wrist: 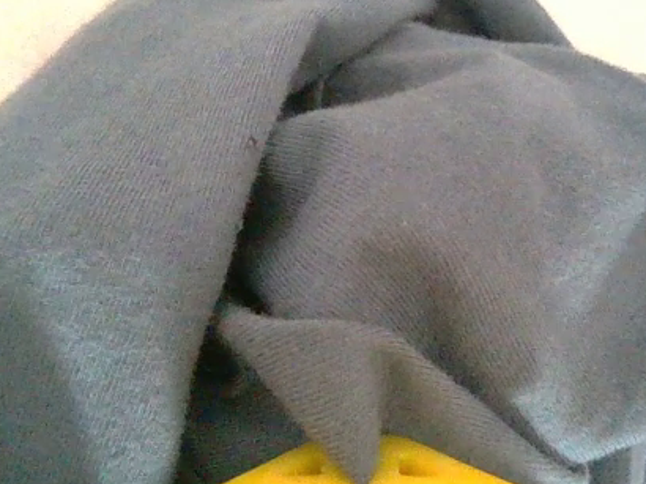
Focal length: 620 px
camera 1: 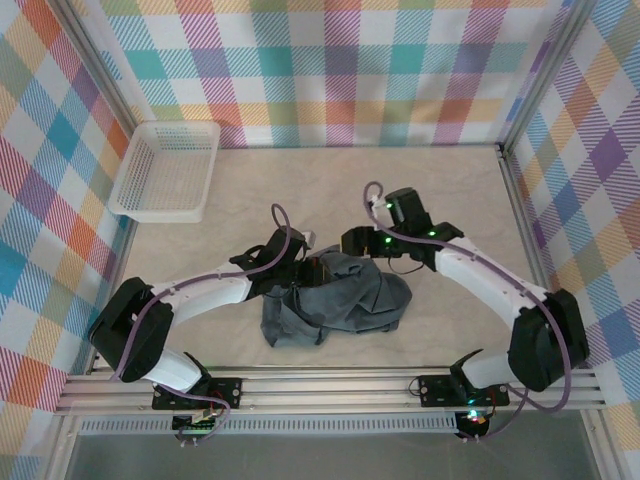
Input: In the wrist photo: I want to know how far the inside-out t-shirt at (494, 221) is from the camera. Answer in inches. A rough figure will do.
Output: 4 inches
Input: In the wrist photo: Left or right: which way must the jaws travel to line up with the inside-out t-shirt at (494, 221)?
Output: right
